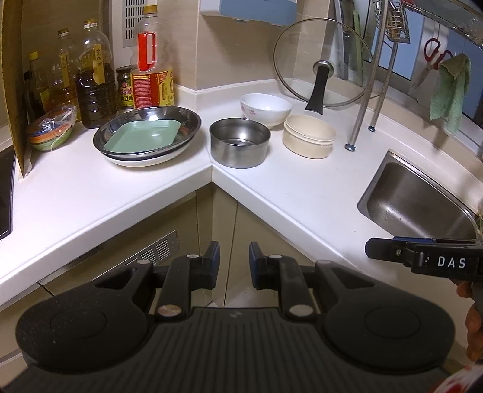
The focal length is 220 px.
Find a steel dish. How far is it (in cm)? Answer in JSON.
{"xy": [193, 119], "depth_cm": 43.6}
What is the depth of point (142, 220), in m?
0.371
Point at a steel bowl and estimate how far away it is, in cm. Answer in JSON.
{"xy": [239, 147], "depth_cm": 37.2}
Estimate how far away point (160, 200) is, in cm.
35.1
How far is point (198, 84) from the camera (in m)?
0.545
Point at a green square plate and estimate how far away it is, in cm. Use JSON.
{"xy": [141, 139], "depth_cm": 42.9}
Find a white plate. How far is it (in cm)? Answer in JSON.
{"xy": [145, 162], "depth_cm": 34.9}
